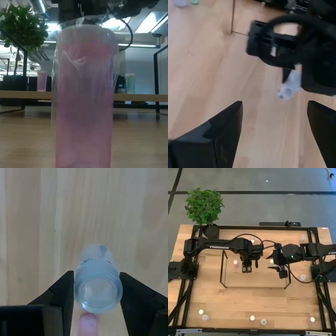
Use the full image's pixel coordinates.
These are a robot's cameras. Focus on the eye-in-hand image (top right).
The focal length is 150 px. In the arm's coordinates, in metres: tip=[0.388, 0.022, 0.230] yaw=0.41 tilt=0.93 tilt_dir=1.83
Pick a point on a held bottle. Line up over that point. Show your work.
Held bottle: at (289, 87)
Where the gripper would land: (247, 148)
Gap right in the picture ≈ 0.067 m
Gap up in the picture ≈ 0.101 m
Picture right, in the arm's axes = (cos(yaw), sin(yaw)) = (cos(0.41), sin(0.41)) = (0.917, 0.399)
Picture up, in the arm's axes = (-sin(yaw), cos(yaw)) = (-0.399, 0.917)
Move = gap right × picture right + gap up × picture up = 0.067 × (0.917, 0.399) + 0.101 × (-0.399, 0.917) = (0.021, 0.119) m
New position = tip + move = (0.388, 0.022) + (0.021, 0.119) = (0.409, 0.141) m
Distance to move = √(0.021² + 0.119²) = 0.121 m
Lined up before the move (within 0.02 m)? 0.121 ≥ 0.02, so no
